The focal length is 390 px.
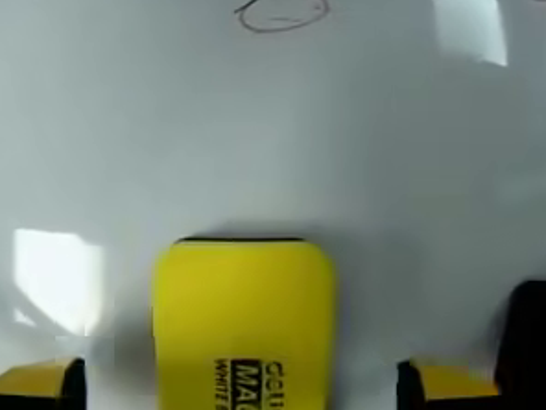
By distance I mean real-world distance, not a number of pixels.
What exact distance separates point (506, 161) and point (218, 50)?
0.122 metres

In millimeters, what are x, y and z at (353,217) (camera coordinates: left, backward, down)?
(-28, -132, 4)

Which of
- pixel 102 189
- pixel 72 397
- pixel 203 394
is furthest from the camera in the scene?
pixel 102 189

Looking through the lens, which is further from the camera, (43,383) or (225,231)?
(225,231)

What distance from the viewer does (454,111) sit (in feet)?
0.453

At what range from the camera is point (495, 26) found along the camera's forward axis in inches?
5.63

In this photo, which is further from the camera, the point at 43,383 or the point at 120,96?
the point at 120,96

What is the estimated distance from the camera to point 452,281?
0.135 meters

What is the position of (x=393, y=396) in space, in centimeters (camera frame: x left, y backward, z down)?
(-4.7, -13.1, 7.3)

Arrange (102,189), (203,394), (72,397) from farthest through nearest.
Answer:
(102,189)
(203,394)
(72,397)

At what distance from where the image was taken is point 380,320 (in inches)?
5.18

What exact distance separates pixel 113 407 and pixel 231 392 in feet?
0.181

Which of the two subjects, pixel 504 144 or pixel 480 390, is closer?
pixel 480 390

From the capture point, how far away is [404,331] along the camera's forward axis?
13.2cm

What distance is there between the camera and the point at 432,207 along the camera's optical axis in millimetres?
135

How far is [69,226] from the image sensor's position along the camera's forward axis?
122mm

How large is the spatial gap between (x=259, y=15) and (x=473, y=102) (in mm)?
91

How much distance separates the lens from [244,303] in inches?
4.02

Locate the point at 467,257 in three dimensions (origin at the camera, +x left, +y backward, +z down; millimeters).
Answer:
(-75, -136, 20)

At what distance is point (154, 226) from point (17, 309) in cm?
6.4

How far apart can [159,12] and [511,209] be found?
6.28 inches

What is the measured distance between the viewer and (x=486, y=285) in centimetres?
13.7

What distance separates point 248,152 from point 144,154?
35 mm
